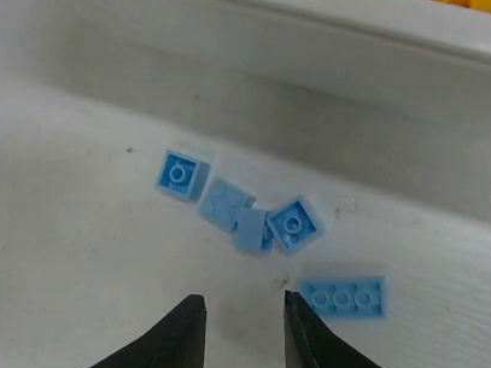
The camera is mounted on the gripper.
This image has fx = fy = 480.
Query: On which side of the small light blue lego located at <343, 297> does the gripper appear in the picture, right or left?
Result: left
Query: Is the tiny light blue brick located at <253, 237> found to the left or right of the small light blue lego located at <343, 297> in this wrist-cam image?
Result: left
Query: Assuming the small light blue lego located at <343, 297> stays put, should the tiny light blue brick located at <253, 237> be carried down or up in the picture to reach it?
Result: down
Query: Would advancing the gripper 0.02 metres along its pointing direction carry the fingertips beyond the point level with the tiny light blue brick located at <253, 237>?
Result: no
